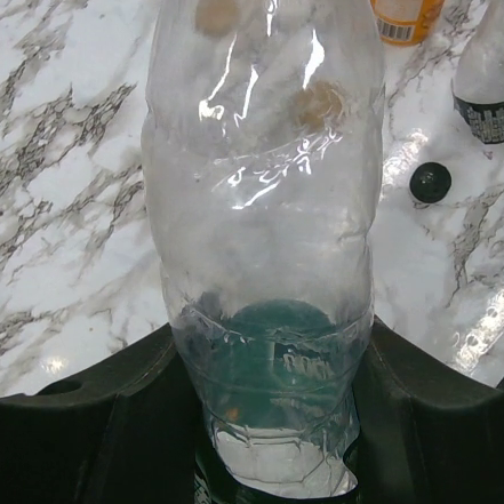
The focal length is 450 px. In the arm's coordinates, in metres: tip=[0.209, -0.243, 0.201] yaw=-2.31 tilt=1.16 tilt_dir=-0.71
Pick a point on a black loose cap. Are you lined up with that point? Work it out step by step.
Black loose cap: pixel (429, 181)
Going straight down, the gripper lands at: (305, 344)
Error right in the image ≈ 0.094 m
Error up in the image ≈ 0.118 m
Image right, in the arm's axes = (cos(yaw), sin(yaw)) = (cos(-2.31), sin(-2.31)) = (-0.674, -0.739)
Image up, in the arm's axes = (-sin(yaw), cos(yaw)) = (0.739, -0.674)
Move = error right × image right + error up × image up = 0.094 × (-0.674, -0.739) + 0.118 × (0.739, -0.674) = (0.024, -0.149) m
New position = tip + move = (0.209, -0.243) + (0.024, -0.149) = (0.233, -0.392) m
Length of the move = √(0.024² + (-0.149)²) = 0.151 m
Lined up (within 0.02 m)? 0.151 ≥ 0.02, so no
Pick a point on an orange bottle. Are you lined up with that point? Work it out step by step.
Orange bottle: pixel (405, 2)
Going straight down, the gripper lands at: (305, 344)
Error right in the image ≈ 0.078 m
Error up in the image ≈ 0.244 m
Image right, in the arm's axes = (cos(yaw), sin(yaw)) = (cos(-2.31), sin(-2.31)) = (-0.674, -0.739)
Image up, in the arm's axes = (-sin(yaw), cos(yaw)) = (0.739, -0.674)
Move = error right × image right + error up × image up = 0.078 × (-0.674, -0.739) + 0.244 × (0.739, -0.674) = (0.128, -0.222) m
New position = tip + move = (0.209, -0.243) + (0.128, -0.222) = (0.337, -0.465) m
Length of the move = √(0.128² + (-0.222)²) = 0.256 m
Lined up (within 0.02 m)? 0.256 ≥ 0.02, so no
